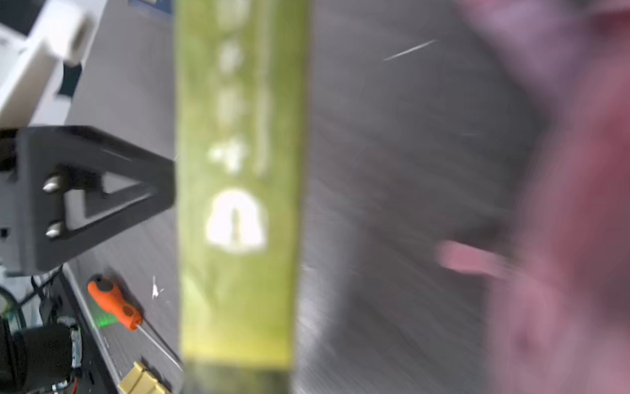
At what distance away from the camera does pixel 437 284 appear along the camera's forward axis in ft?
0.713

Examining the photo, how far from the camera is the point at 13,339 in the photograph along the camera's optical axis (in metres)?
0.306

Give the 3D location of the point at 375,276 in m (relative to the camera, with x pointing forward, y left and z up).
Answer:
(0.232, -0.034, -0.045)

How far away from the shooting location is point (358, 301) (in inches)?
9.31

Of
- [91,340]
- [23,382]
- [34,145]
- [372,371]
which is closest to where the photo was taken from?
[34,145]

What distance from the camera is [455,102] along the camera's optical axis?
0.217 meters

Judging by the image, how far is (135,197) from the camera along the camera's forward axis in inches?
6.49

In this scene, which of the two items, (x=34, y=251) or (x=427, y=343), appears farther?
(x=427, y=343)

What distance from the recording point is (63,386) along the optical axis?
35.9cm

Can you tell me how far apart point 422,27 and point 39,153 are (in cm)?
23.1

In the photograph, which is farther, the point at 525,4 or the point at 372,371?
the point at 372,371

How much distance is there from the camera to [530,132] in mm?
201

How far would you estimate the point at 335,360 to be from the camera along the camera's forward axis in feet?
0.792

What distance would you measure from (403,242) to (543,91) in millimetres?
101

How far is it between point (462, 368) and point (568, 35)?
0.165 meters

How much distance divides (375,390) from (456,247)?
9.4 centimetres

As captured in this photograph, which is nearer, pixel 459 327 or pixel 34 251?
pixel 34 251

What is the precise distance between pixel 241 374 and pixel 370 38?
0.758 ft

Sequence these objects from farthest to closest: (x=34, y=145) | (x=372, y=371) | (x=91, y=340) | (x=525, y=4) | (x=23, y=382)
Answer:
1. (x=91, y=340)
2. (x=23, y=382)
3. (x=372, y=371)
4. (x=525, y=4)
5. (x=34, y=145)

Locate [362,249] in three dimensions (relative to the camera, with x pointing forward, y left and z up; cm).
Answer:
(23.7, -2.7, -3.1)

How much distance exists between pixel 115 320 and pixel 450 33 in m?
0.393

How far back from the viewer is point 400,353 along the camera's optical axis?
0.224 metres

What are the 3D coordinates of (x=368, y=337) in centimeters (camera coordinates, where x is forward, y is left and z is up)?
(23.2, -2.9, -8.0)
